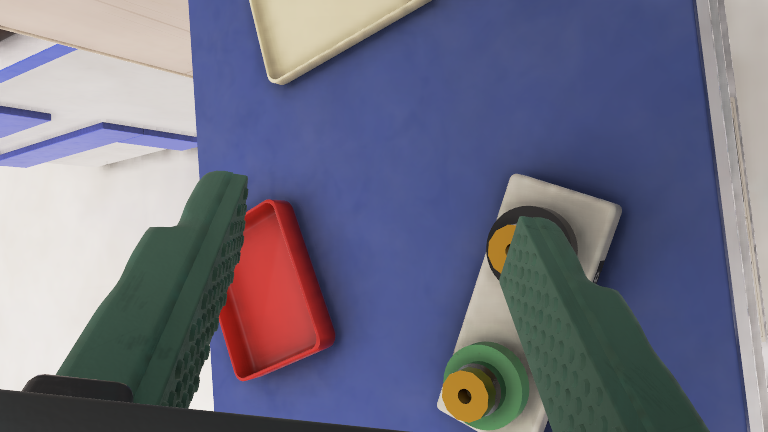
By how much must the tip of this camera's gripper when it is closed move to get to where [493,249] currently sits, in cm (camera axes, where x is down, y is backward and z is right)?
(1.5, -19.8, 6.3)

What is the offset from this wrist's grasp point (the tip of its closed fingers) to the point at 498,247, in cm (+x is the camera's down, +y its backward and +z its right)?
(1.4, -19.7, 6.6)

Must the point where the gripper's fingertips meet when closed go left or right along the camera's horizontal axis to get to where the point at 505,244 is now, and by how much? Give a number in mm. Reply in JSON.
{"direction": "right", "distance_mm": 69}

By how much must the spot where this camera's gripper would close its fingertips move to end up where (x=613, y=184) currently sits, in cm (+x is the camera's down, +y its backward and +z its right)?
(-2.3, -23.4, 14.5)

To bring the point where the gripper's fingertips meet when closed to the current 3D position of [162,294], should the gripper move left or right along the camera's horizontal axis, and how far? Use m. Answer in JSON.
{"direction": "left", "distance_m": 0.034}

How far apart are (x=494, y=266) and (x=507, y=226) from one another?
0.079ft

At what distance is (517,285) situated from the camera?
14.5 cm

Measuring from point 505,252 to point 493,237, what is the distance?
11 millimetres

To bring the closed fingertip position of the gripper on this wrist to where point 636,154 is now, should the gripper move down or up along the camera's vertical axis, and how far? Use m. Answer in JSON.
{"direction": "up", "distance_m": 0.041}

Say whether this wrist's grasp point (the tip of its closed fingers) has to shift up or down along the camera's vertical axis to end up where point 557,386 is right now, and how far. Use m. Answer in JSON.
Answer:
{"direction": "down", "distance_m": 0.028}

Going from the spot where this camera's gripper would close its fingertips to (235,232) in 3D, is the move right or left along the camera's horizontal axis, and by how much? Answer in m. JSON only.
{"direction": "left", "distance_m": 0.030}

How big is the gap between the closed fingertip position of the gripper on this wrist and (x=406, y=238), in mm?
314

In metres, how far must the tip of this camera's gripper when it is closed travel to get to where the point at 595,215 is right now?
0.251

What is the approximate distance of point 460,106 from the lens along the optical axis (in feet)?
1.457

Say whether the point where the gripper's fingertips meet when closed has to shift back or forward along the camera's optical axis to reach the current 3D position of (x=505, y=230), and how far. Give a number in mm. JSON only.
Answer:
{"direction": "forward", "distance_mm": 195}

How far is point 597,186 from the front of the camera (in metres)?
0.392

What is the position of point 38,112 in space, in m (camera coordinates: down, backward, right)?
(-0.238, -1.422, -0.796)

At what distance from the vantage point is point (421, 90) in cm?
46.2

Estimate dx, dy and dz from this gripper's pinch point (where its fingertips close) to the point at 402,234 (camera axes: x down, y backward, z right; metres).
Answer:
(0.010, -0.315, 0.015)
